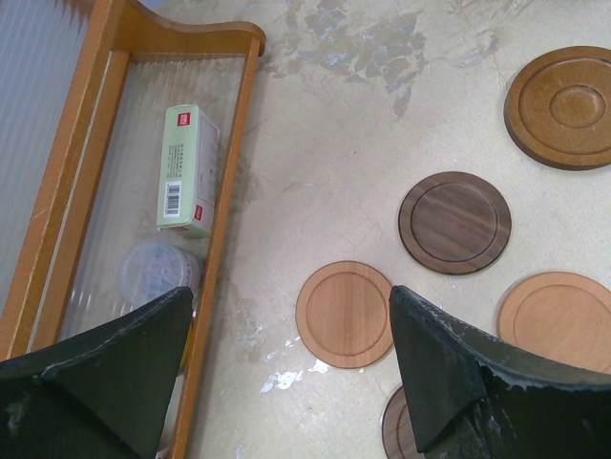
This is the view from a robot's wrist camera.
i need the depth for the green box at pixel 188,170
32.6 cm

How far off is the tan coaster at pixel 346,314 from whoever took this picture?
31.6 cm

From where this photo was taken, how far away is the small round tub at pixel 158,273?
32.6 cm

For this image, is the camera closer to the surface at 389,272 or not, when compared with the surface at 141,367? (Y/N)
N

How much distance separates the camera from the wooden rack at pixel 229,191?
34.9 cm

What is the Euclidean distance between the green box at pixel 188,170 and the wooden rack at pixel 229,191?
4.2 cm

Give the 3D distance separating the tan coaster at pixel 346,314 and the small round tub at pixel 158,273.
16.8 cm

